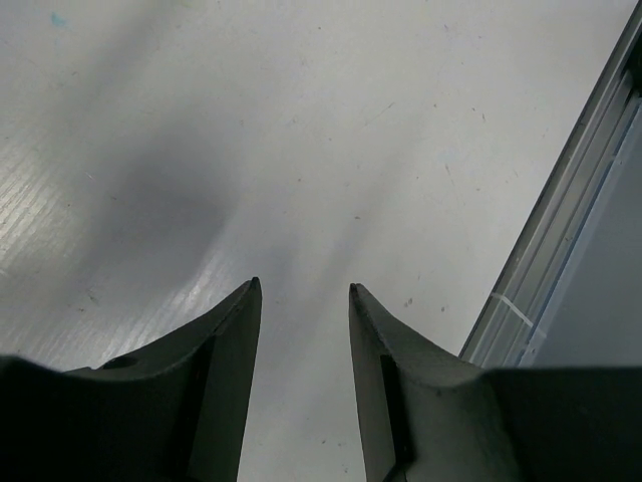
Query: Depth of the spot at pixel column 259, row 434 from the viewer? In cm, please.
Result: I'd estimate 25.2 centimeters.
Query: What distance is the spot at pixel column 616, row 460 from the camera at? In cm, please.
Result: About 2.9 centimeters.
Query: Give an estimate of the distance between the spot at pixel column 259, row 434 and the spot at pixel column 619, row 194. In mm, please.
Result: It's about 468 millimeters.
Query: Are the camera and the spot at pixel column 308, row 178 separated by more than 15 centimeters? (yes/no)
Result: Yes.
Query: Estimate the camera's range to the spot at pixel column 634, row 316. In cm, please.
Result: Estimated at 41.0 centimeters.
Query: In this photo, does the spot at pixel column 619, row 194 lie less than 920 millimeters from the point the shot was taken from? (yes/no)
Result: Yes.
